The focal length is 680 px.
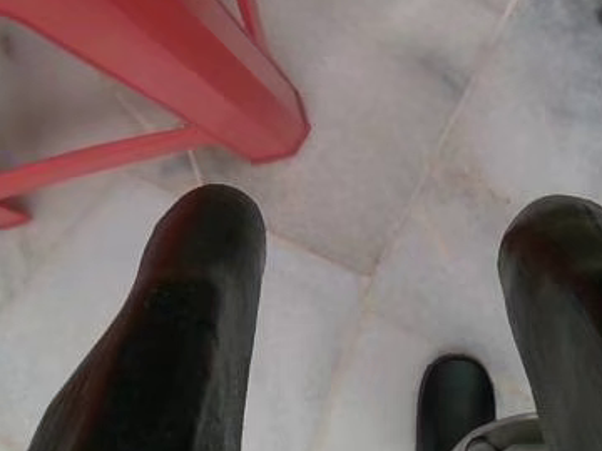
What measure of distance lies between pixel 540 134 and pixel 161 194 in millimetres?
373

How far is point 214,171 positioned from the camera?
67.2cm

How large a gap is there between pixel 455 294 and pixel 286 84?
250 millimetres

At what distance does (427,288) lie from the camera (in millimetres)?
636

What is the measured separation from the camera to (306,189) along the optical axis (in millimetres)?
659

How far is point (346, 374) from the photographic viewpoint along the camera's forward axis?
641 millimetres

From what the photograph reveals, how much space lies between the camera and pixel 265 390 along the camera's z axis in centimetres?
65.2

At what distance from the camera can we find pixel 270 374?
0.65 metres

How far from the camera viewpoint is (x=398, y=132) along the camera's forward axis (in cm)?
64.9

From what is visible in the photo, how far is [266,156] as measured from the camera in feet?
2.09

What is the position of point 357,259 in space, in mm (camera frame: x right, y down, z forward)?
(55, 33, 647)

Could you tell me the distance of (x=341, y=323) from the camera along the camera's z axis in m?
0.65

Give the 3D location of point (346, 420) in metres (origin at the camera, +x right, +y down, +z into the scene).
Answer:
(0.044, 0.182, 0.638)

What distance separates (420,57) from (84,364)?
62.2 centimetres

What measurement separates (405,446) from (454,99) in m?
0.33

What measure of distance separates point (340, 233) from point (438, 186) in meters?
0.10

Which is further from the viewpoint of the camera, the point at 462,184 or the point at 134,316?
the point at 462,184

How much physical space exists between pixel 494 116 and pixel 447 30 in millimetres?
95

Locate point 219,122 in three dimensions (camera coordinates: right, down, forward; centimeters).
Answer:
(-6.0, -7.7, 51.5)

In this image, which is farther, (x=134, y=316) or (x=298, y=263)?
(x=298, y=263)
